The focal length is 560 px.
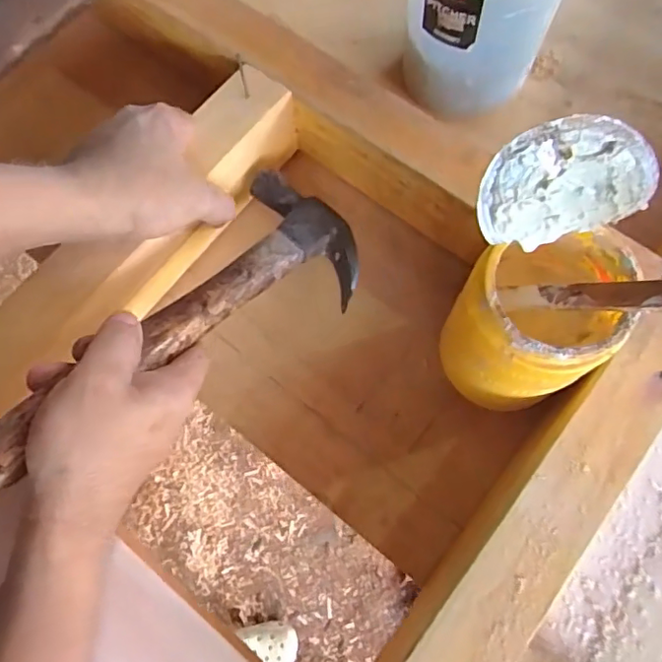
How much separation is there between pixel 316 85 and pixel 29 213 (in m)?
0.240

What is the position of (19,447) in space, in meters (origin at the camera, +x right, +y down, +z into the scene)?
(-0.169, 0.063, 0.303)

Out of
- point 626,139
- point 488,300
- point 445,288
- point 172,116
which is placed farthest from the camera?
point 445,288

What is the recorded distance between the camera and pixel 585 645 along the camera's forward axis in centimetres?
33.5

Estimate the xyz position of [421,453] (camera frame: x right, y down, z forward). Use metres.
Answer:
(0.069, 0.094, 0.426)

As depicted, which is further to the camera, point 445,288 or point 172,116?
point 445,288

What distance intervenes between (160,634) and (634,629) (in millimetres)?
281

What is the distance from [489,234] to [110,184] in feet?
0.783

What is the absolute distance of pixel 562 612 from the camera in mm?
341

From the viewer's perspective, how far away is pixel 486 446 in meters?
0.421

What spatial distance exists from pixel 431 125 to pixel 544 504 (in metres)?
0.286

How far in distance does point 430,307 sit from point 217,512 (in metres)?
0.916

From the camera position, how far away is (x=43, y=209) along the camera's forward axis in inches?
13.15

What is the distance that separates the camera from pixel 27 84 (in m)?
0.525

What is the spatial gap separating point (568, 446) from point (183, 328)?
257mm

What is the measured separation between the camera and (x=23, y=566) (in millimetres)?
275

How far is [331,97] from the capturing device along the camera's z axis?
1.446 feet

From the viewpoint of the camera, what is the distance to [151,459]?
305 millimetres

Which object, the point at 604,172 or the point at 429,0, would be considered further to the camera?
the point at 429,0

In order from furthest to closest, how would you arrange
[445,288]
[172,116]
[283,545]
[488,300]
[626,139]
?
1. [283,545]
2. [445,288]
3. [172,116]
4. [488,300]
5. [626,139]

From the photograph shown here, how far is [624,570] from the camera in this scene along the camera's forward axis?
0.346 metres

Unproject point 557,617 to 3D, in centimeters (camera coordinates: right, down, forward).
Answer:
(13.8, 17.4, 34.0)
